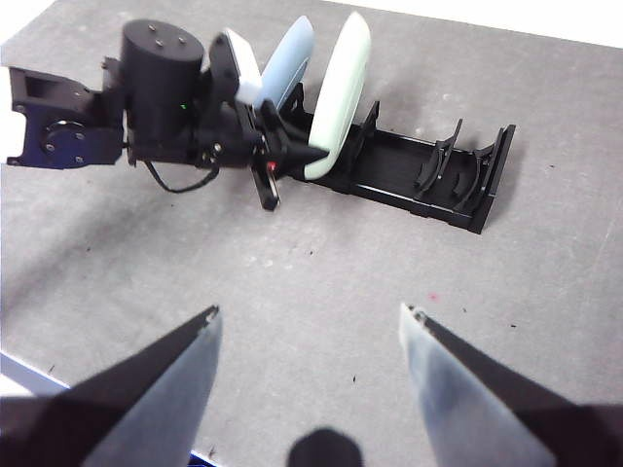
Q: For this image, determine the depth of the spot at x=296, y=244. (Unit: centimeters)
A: around 56.6 centimeters
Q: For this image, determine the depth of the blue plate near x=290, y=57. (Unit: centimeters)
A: around 47.9 centimeters
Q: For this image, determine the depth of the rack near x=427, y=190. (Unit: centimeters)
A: around 56.6 centimeters
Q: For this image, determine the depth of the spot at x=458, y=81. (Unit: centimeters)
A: around 69.6 centimeters
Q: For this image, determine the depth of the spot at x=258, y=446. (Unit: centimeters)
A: around 44.5 centimeters
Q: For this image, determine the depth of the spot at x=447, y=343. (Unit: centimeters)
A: around 10.5 centimeters
